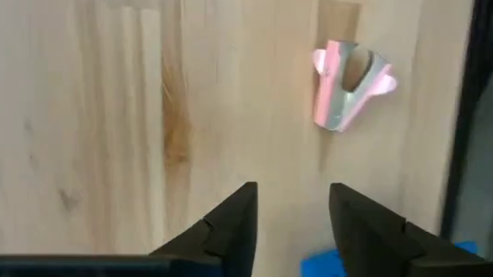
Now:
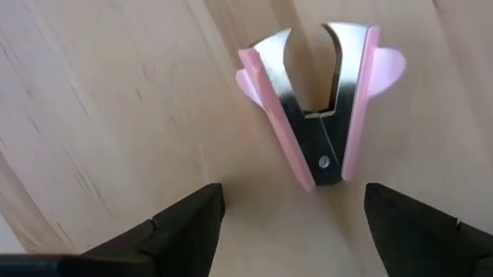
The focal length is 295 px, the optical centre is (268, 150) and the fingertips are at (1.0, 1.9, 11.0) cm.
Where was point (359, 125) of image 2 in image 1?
[360, 107]
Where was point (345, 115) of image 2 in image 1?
[357, 98]
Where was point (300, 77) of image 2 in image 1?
[341, 70]
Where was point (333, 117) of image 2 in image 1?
[352, 95]
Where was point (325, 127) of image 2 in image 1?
[345, 99]
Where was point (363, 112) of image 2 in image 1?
[366, 100]
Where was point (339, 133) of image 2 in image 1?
[349, 105]
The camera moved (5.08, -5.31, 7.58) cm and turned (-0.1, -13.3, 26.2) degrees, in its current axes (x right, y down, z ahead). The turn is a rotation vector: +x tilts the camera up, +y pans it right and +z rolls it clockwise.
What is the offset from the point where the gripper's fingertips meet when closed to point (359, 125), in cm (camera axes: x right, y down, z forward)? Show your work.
In image 1: (360, 107)
Lens distortion: small
With the camera's turn undone = (360, 107) rotated by (0.1, 13.3, -26.2) degrees = (407, 46)
Disparity in y = 46 - 125 = -79 px
Pixels from centre = 46 - 150 = -104 px
Depth = (focal length * move down - pixels from centre * move ahead) / disparity = (295 * (-5.31) - (-104) * 7.58) / (-79) = (-1566.45 - (-788.32)) / (-79) = -778.13 / (-79) = 9.8 cm
Right of the camera = (x - centre x) * depth / focal length = (359 - 268) * 9.8 / 295 = 3.0 cm
Down from the camera = (y - centre y) * depth / focal length = (125 - 150) * 9.8 / 295 = -0.8 cm
Offset = (right, down, depth) - fingertips = (3.0, -0.8, 9.8) - (1.0, 1.9, 11.0) = (2.0, -2.7, -1.2) cm
Between the fingers? no
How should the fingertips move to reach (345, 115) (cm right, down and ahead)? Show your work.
In image 1: (357, 98)
Lens distortion: small
With the camera's turn undone = (357, 98) rotated by (0.1, 13.3, -26.2) degrees = (399, 39)
Disparity in y = 39 - 115 = -76 px
Pixels from centre = 39 - 150 = -111 px
Depth = (focal length * move down - pixels from centre * move ahead) / disparity = (295 * (-5.31) - (-111) * 7.58) / (-76) = (-1566.45 - (-841.38)) / (-76) = -725.07 / (-76) = 9.5 cm
Right of the camera = (x - centre x) * depth / focal length = (345 - 268) * 9.5 / 295 = 2.5 cm
Down from the camera = (y - centre y) * depth / focal length = (115 - 150) * 9.5 / 295 = -1.1 cm
Offset = (right, down, depth) - fingertips = (2.5, -1.1, 9.5) - (1.0, 1.9, 11.0) = (1.5, -3.0, -1.5) cm
Between the fingers? no
